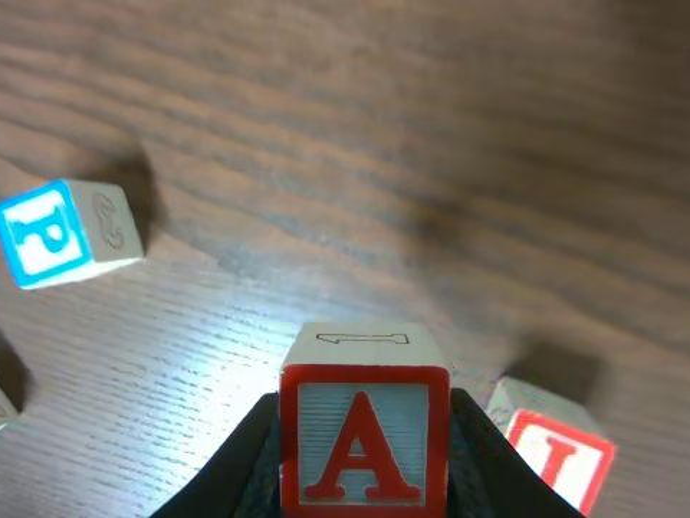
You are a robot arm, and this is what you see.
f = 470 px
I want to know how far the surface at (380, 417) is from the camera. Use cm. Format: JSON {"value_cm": 7.6}
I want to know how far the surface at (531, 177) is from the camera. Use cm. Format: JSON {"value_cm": 16.0}
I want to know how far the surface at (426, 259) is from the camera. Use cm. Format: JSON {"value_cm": 16.7}
